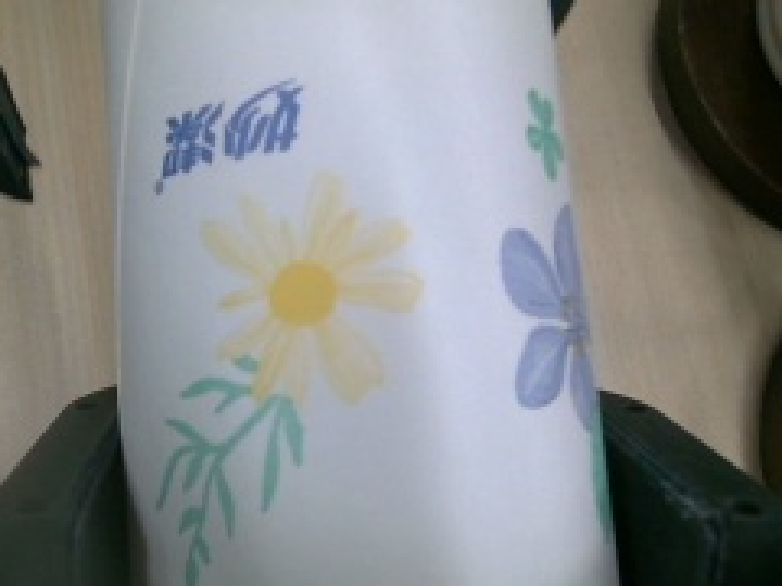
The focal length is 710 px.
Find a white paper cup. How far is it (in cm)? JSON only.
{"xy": [366, 327], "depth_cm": 5.4}
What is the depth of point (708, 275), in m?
0.166
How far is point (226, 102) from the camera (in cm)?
5.7
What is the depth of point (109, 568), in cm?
6.8
